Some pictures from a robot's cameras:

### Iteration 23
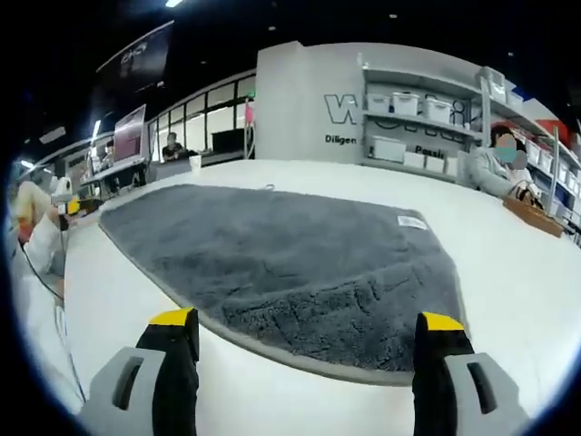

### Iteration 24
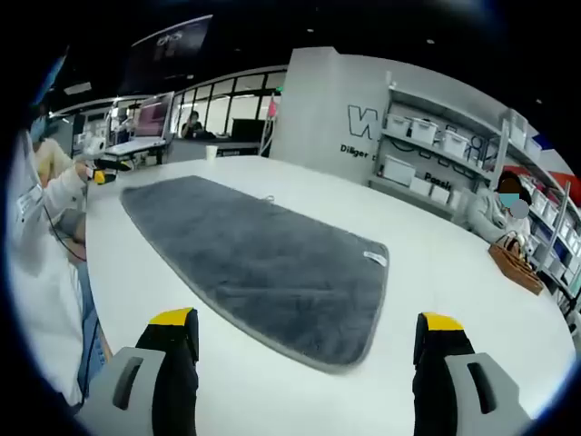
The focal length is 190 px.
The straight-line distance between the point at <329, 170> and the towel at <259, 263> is 278 cm.
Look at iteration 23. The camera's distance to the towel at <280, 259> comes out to 20 cm.
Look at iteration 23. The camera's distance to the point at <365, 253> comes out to 20 cm.
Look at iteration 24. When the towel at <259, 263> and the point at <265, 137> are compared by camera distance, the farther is the point at <265, 137>.
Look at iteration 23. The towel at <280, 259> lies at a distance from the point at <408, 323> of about 14 cm.
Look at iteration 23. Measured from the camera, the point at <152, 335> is 6 cm away.
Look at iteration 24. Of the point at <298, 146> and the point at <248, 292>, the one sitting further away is the point at <298, 146>.
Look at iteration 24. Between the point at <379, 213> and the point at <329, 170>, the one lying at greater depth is the point at <329, 170>.
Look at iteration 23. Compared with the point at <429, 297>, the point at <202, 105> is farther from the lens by 359 cm.
